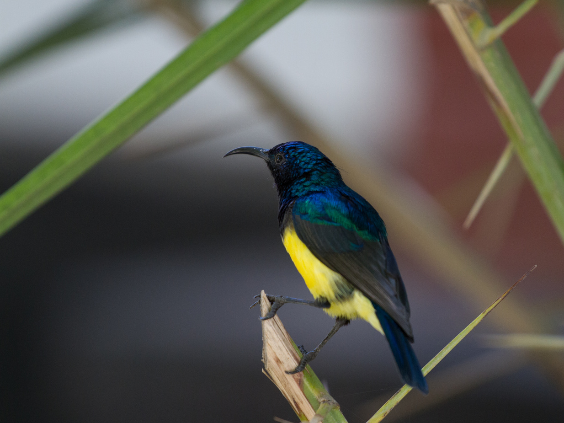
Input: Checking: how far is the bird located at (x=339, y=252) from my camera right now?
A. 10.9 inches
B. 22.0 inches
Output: A
